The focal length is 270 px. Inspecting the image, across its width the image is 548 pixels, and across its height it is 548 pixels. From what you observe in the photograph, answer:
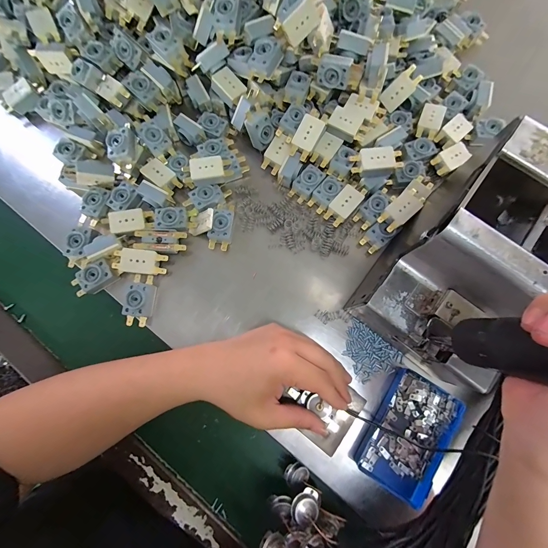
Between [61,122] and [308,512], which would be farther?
[61,122]

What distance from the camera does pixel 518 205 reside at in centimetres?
24.9

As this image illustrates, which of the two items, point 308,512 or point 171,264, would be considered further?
point 171,264

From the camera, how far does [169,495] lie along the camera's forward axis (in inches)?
11.68

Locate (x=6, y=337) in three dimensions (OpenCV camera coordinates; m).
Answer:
(-0.444, 0.106, 0.451)

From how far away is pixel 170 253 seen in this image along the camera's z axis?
32.4cm

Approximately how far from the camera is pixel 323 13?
0.995 ft

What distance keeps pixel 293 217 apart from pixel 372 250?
4.11 inches

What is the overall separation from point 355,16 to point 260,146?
192 millimetres

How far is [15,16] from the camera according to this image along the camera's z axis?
1.226 ft

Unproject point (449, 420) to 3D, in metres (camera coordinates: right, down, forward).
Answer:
(0.183, 0.153, 0.284)

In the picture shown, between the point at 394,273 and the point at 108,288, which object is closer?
the point at 394,273

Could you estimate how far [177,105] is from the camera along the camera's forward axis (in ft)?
1.235

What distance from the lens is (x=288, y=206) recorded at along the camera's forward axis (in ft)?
1.134

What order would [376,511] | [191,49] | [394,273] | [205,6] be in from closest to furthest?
[394,273]
[376,511]
[205,6]
[191,49]

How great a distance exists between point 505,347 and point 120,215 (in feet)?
1.197

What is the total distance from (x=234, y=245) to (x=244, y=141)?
0.153 meters

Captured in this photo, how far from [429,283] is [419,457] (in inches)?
7.31

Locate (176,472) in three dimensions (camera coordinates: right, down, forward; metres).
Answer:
(-0.109, 0.223, 0.304)

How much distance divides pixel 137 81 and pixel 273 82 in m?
0.169

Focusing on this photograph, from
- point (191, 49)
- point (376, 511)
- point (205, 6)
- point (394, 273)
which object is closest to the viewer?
point (394, 273)

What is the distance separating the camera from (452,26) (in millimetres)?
374

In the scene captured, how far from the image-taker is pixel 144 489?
0.296 metres
